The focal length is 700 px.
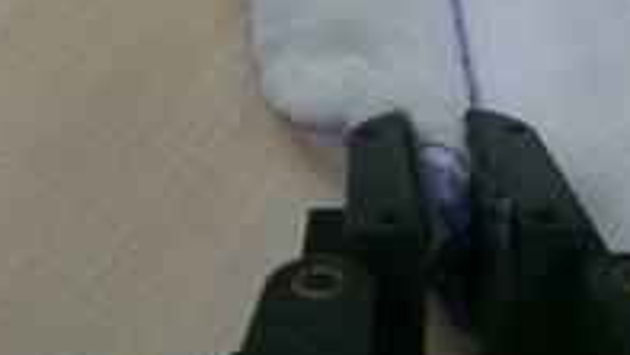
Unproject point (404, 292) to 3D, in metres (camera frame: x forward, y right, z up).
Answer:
(0.073, 0.009, -0.012)

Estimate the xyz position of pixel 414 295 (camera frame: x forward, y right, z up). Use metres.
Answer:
(0.073, 0.011, -0.012)

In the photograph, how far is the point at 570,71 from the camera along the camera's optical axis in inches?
4.05

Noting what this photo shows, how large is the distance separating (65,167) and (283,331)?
8.3 centimetres

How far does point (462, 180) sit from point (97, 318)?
0.066 metres

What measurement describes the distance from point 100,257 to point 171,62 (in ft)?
0.127

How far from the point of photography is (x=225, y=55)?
13.3cm

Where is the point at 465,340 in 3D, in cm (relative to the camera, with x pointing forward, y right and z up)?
(9.1, 2.0, -2.1)

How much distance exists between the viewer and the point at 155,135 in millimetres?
131

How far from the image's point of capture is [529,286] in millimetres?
72

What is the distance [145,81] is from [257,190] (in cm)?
3.3

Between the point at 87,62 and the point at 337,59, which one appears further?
the point at 87,62

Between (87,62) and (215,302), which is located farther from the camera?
(87,62)

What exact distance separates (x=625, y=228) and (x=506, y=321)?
2.9 cm

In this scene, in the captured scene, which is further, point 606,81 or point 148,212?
point 148,212

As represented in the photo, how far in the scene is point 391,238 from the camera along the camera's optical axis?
7.2 cm

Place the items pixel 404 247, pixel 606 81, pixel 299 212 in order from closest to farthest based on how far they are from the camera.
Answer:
pixel 404 247
pixel 606 81
pixel 299 212

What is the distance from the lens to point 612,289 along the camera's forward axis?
0.211 feet

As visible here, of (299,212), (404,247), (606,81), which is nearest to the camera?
(404,247)

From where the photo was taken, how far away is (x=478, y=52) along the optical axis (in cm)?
10.9

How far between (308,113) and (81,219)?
0.154 feet

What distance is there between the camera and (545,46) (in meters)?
0.107

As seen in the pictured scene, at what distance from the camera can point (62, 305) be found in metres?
0.122
